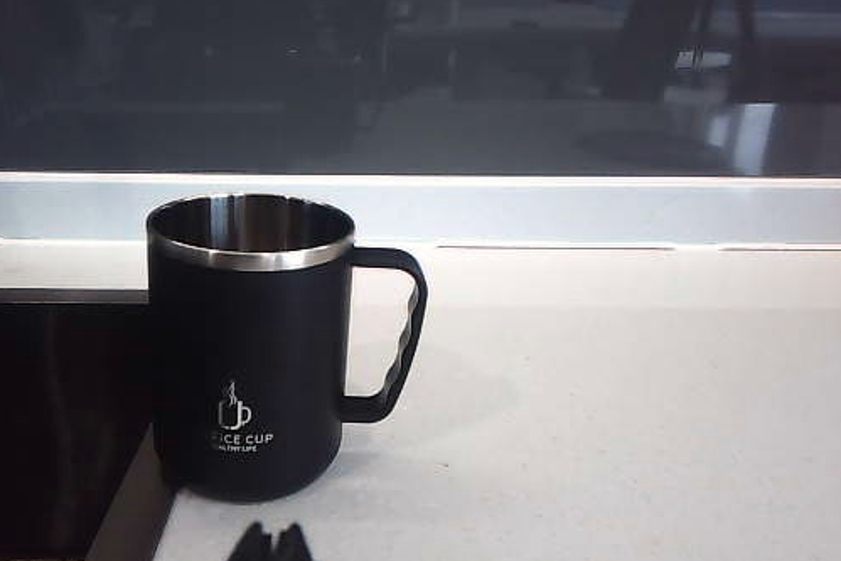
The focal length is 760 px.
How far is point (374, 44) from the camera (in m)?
0.585
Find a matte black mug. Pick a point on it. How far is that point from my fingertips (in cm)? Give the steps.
Where the fingertips would meet: at (278, 557), depth ≈ 9.6 cm
Matte black mug: at (251, 346), depth ≈ 28.2 cm
Ahead = object depth - fingertip depth = 28.2 - 9.6 = 18.6 cm
Right of the fingertips ≈ -2.7 cm
Down from the fingertips ≈ -0.5 cm
Total distance = sqrt(ahead^2 + right^2 + down^2) = sqrt(18.6^2 + (-2.7)^2 + (-0.5)^2) = 18.8 cm
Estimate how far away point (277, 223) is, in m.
0.345
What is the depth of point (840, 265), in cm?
60.5
